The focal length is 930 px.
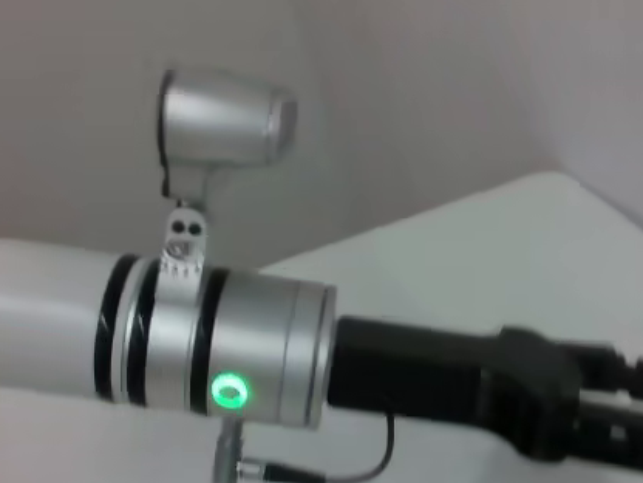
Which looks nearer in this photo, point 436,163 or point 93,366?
point 93,366

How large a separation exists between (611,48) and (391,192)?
0.728m

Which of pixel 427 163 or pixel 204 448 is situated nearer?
pixel 204 448

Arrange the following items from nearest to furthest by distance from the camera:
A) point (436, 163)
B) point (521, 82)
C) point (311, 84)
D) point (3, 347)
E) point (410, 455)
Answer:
point (3, 347), point (410, 455), point (521, 82), point (436, 163), point (311, 84)

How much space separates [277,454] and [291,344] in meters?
0.238

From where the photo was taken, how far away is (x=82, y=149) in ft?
4.822

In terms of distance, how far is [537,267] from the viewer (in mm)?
669

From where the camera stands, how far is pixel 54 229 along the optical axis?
1529 mm

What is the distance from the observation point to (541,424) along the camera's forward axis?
33.9cm

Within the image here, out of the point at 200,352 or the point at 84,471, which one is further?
the point at 84,471

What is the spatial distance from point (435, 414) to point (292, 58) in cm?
118.2

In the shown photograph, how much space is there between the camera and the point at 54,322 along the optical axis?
1.106ft

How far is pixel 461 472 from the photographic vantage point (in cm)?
51.0

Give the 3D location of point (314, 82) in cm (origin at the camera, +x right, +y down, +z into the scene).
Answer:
(-1.0, -25.0, 150.5)

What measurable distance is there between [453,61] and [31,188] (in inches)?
31.66

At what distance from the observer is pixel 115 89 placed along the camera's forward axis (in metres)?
1.433

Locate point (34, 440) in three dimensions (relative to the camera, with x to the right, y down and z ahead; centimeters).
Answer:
(-18.9, 13.2, 63.3)

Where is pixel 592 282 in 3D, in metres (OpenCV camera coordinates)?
(0.187, 0.028, 0.635)

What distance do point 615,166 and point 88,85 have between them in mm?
939

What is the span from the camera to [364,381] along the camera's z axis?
35.1 centimetres

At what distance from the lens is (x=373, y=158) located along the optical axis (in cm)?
136.6

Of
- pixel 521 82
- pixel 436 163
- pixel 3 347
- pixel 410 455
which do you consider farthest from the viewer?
pixel 436 163

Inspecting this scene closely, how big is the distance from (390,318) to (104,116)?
0.907 meters
